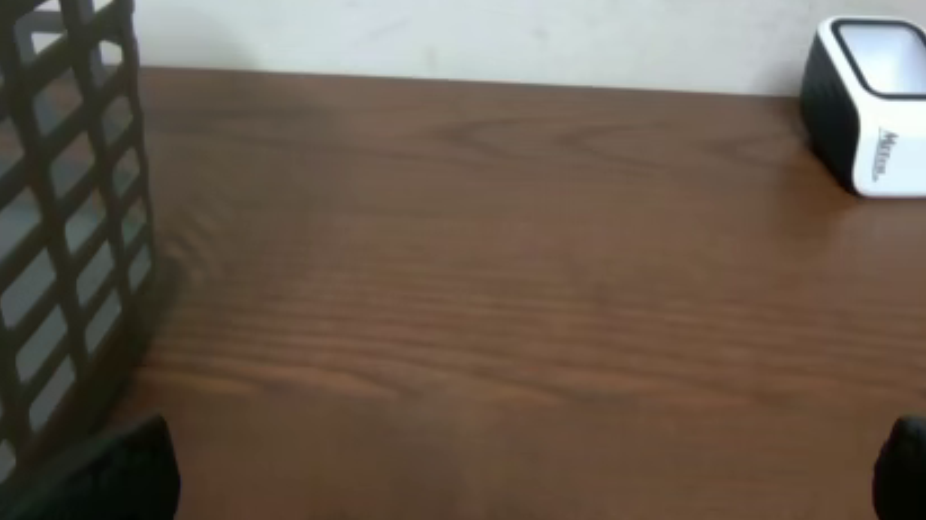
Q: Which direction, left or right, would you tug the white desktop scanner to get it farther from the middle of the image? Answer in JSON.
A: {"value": "right"}
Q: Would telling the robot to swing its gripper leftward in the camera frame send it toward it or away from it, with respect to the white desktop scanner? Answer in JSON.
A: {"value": "away from it"}
